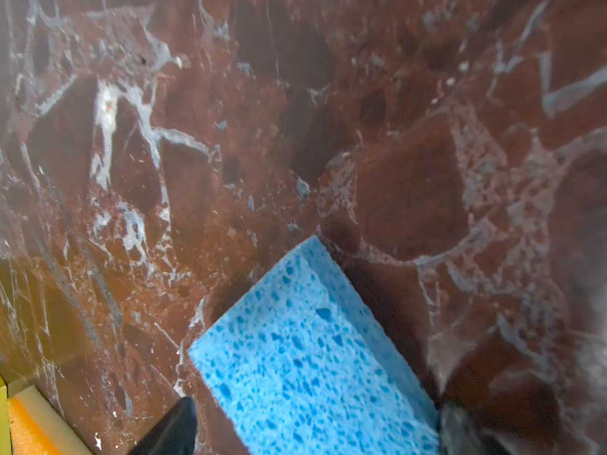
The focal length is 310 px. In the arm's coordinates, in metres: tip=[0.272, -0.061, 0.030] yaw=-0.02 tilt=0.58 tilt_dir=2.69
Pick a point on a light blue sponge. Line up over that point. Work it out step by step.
Light blue sponge: pixel (313, 376)
Spot straight below the gripper: (320, 396)
Error right in the image ≈ -0.002 m
Error up in the image ≈ 0.006 m
Image right, in the arm's axes = (cos(yaw), sin(yaw)) = (cos(-0.02), sin(-0.02)) = (1.000, -0.020)
Image up, in the arm's axes = (-sin(yaw), cos(yaw)) = (0.020, 1.000)
Move = error right * image right + error up * image up = -0.002 * (1.000, -0.020) + 0.006 * (0.020, 1.000) = (-0.002, 0.006) m
Goal = tip + move = (0.272, -0.061) + (-0.002, 0.006) = (0.270, -0.055) m
Distance to move = sqrt((-0.002)^2 + 0.006^2) = 0.006 m
Lined up before the move (within 0.02 m)? 0.006 < 0.02, so yes
